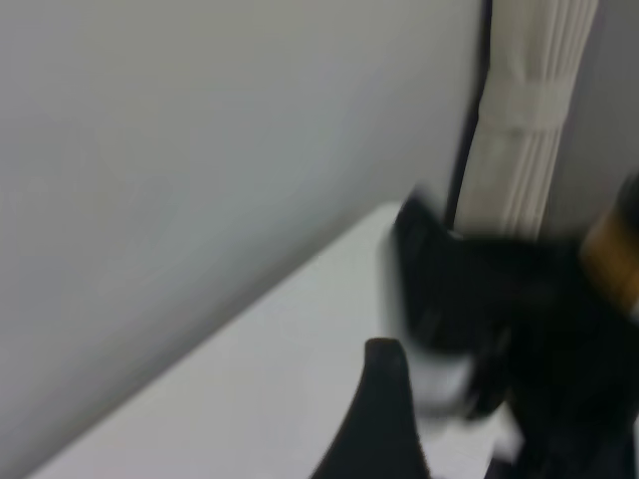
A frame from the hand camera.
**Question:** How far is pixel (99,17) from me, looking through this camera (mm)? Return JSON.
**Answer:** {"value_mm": 553}

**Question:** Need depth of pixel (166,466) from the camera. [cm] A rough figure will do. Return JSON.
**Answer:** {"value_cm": 65}

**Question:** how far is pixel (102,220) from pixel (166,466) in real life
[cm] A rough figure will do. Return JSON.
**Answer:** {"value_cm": 27}

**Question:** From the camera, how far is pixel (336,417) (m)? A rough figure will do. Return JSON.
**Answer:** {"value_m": 0.69}

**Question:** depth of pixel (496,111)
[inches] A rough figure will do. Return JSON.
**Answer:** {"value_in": 54}

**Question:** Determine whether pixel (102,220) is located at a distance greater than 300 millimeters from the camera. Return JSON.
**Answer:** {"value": true}

